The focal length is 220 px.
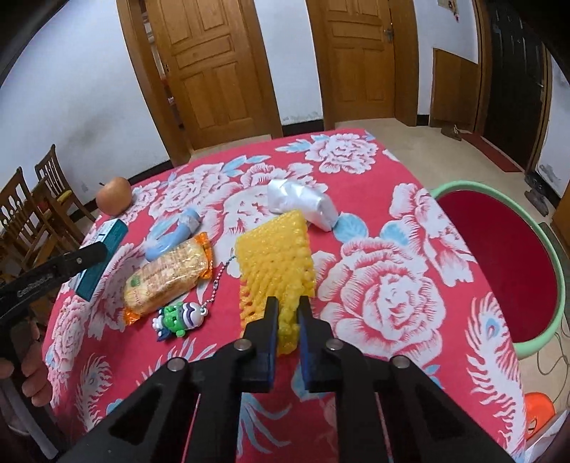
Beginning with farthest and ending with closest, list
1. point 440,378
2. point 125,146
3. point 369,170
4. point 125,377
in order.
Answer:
point 125,146, point 369,170, point 125,377, point 440,378

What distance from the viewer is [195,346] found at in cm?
14.1

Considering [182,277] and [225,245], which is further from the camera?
[225,245]

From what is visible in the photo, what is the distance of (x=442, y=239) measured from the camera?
163 millimetres

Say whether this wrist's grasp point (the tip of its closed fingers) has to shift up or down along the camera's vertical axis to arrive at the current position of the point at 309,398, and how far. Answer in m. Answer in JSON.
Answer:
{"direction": "down", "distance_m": 0.054}

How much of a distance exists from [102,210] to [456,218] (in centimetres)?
57.2

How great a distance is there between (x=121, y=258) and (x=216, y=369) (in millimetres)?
250

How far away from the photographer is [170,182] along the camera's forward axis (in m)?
0.32

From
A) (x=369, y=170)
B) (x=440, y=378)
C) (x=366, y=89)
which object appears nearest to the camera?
(x=440, y=378)

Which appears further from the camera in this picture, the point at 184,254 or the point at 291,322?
the point at 184,254

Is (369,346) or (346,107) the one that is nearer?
(369,346)

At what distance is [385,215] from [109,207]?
40.1cm

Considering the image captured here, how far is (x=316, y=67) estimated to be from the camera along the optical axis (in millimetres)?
1216

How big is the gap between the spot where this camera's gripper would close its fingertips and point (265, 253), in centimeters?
3.6

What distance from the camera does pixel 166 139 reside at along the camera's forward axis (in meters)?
1.45

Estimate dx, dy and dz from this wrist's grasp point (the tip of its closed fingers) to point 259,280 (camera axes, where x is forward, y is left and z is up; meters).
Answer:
(0.001, 0.017, 0.017)

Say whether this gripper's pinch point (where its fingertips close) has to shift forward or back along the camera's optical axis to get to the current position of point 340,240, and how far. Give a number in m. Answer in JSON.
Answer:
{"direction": "forward", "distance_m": 0.054}

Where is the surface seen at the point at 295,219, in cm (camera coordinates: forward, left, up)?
(13.7, -0.6, 1.8)

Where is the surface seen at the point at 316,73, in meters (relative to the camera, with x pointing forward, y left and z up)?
(1.260, -0.231, 1.316)

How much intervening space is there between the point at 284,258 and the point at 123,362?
0.17 m

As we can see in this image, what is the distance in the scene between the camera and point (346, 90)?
1.56 m

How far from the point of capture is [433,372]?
10.0cm

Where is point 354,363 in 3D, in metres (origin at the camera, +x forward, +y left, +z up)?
(0.064, -0.023, -0.039)

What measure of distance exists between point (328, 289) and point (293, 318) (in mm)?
54

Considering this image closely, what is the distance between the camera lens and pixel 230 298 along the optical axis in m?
0.16

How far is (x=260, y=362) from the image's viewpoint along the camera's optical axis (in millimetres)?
70

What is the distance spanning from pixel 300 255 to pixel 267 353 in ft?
0.21
